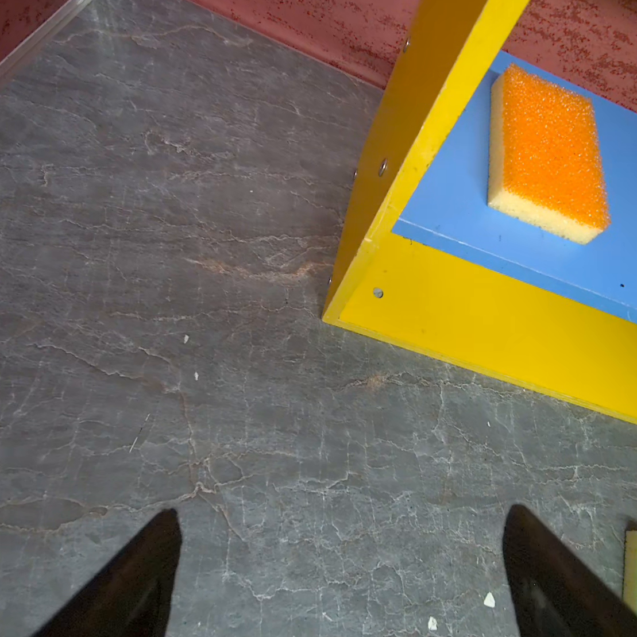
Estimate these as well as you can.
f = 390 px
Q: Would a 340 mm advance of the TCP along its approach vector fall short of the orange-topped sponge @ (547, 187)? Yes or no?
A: no
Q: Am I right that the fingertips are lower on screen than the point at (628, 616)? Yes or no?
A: No.
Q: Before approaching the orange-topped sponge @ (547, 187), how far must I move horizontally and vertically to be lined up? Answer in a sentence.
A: For the TCP to aim directly at the orange-topped sponge @ (547, 187), the required in-plane correction is 125 mm to the right and 44 mm up.
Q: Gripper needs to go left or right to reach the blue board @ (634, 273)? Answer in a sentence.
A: To line up with the blue board @ (634, 273), the gripper must shift right.
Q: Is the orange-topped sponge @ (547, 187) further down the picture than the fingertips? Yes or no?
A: No.
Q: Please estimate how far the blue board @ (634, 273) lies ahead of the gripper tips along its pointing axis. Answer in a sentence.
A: In the pointing direction, the distance still to close between the jaws and the blue board @ (634, 273) is 170 mm.
